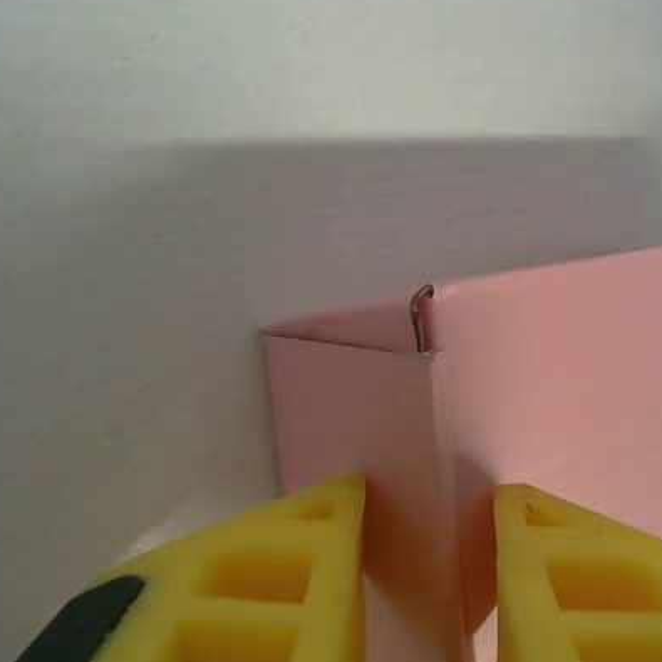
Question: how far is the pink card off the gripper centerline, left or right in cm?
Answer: right: 3.3

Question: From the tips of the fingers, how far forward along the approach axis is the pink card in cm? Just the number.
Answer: 2.3

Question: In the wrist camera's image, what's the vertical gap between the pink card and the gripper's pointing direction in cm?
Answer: up: 0.6

